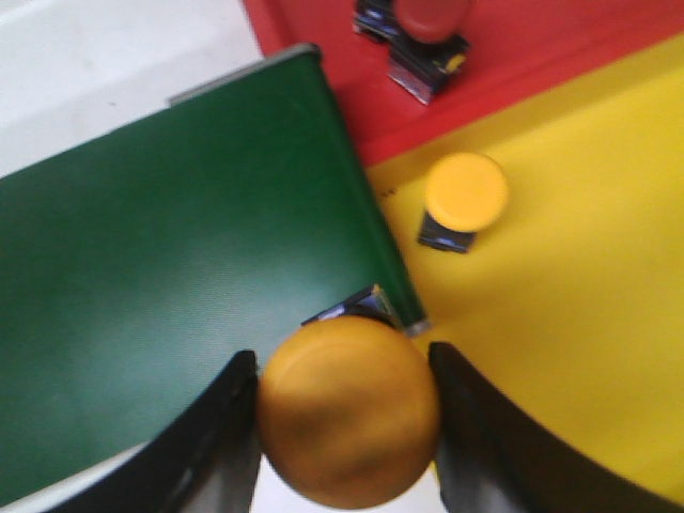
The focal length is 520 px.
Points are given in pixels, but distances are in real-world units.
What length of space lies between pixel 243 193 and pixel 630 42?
23.3 centimetres

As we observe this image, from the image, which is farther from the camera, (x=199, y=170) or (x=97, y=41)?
(x=97, y=41)

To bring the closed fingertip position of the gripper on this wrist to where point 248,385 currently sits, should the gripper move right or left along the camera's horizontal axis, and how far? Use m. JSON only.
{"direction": "left", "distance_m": 0.020}

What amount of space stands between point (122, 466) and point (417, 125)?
0.251 m

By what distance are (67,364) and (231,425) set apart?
0.194m

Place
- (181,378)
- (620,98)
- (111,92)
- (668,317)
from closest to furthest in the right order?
(181,378) < (668,317) < (620,98) < (111,92)

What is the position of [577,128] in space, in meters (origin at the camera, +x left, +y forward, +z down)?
(-0.144, 0.319, -0.069)

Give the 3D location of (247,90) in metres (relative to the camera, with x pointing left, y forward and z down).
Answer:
(0.045, 0.263, -0.076)

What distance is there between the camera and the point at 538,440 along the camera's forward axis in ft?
0.248

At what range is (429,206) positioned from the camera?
0.792 feet

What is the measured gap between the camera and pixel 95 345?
245 mm

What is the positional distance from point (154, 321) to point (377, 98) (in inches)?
7.33

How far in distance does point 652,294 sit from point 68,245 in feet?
1.019

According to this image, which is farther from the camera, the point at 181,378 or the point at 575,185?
the point at 575,185

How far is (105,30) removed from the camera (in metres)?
0.354

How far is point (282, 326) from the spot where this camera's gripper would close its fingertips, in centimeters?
12.8

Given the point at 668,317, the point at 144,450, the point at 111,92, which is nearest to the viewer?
the point at 144,450

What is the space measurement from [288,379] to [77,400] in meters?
0.186

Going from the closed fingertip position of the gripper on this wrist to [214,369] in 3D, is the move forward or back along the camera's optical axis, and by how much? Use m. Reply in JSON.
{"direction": "forward", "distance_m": 0.123}

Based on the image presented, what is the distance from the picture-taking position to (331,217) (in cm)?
24.8

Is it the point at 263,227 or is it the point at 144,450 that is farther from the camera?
the point at 263,227

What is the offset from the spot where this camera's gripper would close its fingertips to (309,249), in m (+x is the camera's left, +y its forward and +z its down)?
(0.017, 0.130, -0.029)

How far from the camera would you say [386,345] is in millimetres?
99

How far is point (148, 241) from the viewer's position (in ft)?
0.828

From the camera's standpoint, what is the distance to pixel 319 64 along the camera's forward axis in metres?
0.269

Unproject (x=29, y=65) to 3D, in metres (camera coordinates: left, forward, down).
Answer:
(0.206, 0.353, -0.118)

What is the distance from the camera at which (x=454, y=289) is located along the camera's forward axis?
12.10 inches
